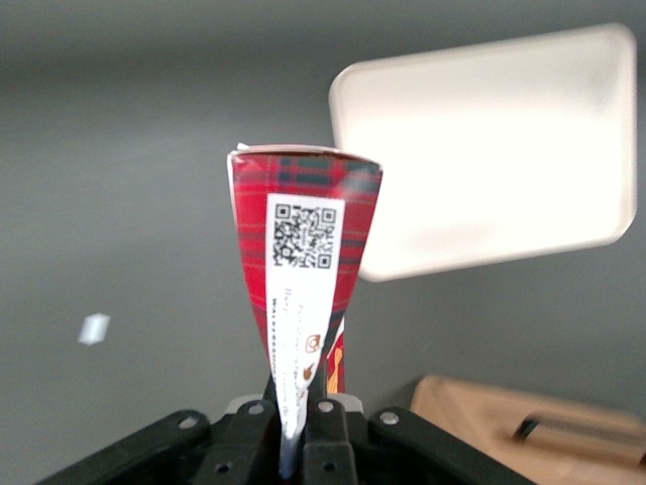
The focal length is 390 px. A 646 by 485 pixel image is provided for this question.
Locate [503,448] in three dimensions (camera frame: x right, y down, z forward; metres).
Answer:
(0.184, 0.208, 0.404)

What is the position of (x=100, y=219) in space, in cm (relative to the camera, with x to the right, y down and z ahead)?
(-27.9, -3.5, 48.2)

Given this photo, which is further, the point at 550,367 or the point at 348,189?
the point at 550,367

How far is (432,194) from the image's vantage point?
0.501 m

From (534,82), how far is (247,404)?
0.527m

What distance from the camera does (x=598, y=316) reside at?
55.0cm

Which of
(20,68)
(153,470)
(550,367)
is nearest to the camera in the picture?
(153,470)

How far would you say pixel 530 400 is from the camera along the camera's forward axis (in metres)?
0.552

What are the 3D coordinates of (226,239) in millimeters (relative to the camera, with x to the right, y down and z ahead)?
(-126, -10, 497)

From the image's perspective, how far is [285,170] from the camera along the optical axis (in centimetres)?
10.1

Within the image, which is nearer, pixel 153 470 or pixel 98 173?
pixel 153 470

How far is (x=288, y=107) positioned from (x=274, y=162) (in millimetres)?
401

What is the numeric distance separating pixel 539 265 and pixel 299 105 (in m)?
0.381

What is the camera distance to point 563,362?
56.0 centimetres

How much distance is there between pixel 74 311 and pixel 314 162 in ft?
1.718

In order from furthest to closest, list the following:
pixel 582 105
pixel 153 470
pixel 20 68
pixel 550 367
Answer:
pixel 550 367 → pixel 582 105 → pixel 20 68 → pixel 153 470

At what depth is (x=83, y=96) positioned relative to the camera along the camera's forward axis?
0.455m

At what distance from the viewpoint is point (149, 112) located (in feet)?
1.521

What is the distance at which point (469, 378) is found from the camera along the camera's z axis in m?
0.556

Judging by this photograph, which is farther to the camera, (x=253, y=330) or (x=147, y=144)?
(x=253, y=330)

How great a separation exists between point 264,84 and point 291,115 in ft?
0.155

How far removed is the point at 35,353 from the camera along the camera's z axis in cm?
50.8

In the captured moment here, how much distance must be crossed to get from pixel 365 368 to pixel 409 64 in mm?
398
